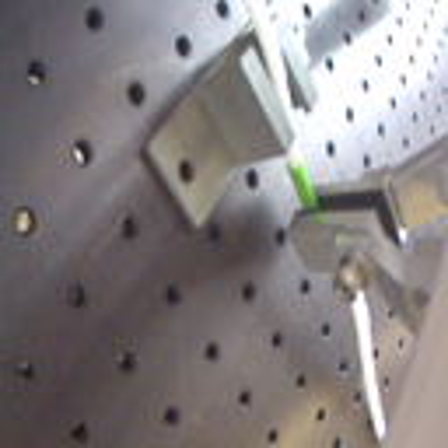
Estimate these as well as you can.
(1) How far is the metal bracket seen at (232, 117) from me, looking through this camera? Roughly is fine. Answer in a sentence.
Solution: The distance between the lens and the metal bracket seen at (232, 117) is 130 mm.
